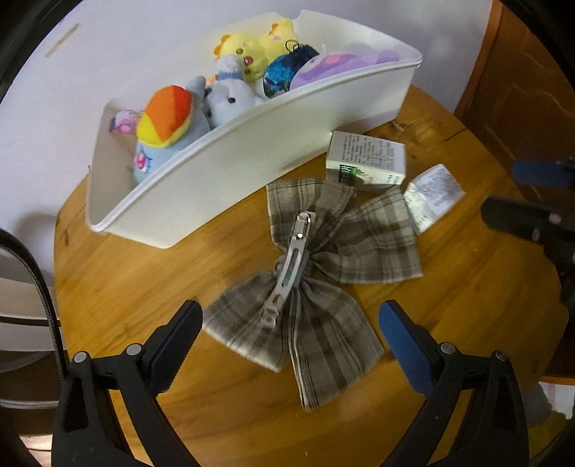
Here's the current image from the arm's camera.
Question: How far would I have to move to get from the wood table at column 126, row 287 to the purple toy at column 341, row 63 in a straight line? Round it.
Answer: 30 centimeters

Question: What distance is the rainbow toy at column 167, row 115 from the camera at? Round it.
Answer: 12 centimeters

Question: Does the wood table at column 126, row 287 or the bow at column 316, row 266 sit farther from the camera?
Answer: the wood table

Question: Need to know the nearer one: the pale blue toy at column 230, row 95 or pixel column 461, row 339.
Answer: pixel column 461, row 339

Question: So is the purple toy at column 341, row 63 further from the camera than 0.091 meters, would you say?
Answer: yes

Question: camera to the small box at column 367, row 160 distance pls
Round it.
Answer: 15 centimeters

